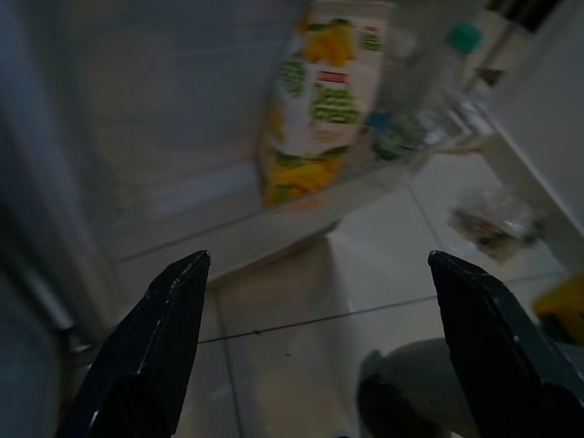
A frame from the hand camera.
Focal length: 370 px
> Distance of the point at <354, 19> from the lens (centimeters)?
Approximately 26.9 centimeters.
> Of the two, the juice carton at <319, 101> and the point at <510, 190>, which one is farther back?
The point at <510, 190> is the farther one.
> Which lies at the greater depth: the point at <477, 255> or the point at <372, 172>?
The point at <477, 255> is further.
> What depth does the camera see the point at <242, 161> at (centimeters)?
That's 41.5 centimeters.
> I want to know how far the point at <273, 187> is from the camera. In centimeters, please.
The depth is 38.2 centimeters.
